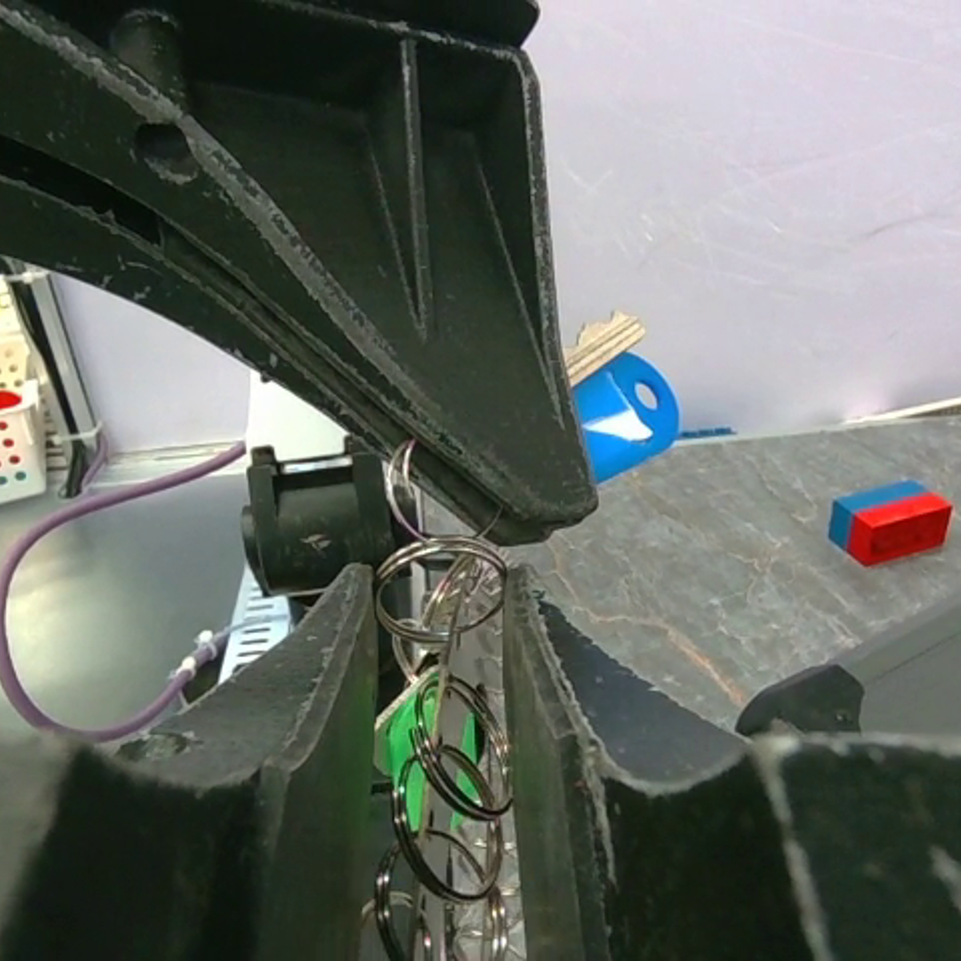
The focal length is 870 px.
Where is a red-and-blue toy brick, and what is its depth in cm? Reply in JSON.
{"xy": [887, 519], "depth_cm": 55.7}
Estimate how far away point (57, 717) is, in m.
0.50
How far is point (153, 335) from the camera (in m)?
0.73
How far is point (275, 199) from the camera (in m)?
0.13
